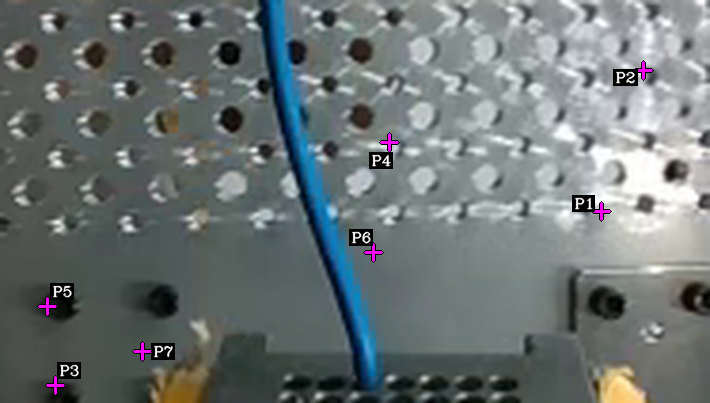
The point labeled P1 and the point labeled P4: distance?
0.071 m
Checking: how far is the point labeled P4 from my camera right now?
0.356 m
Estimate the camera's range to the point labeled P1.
0.360 m
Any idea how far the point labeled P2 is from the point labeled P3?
0.208 m
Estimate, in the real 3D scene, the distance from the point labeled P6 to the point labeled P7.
0.078 m
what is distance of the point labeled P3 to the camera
0.353 m
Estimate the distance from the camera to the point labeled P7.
0.354 m
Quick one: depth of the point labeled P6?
0.356 m
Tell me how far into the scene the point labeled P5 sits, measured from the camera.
0.349 m
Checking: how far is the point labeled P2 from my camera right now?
0.359 m
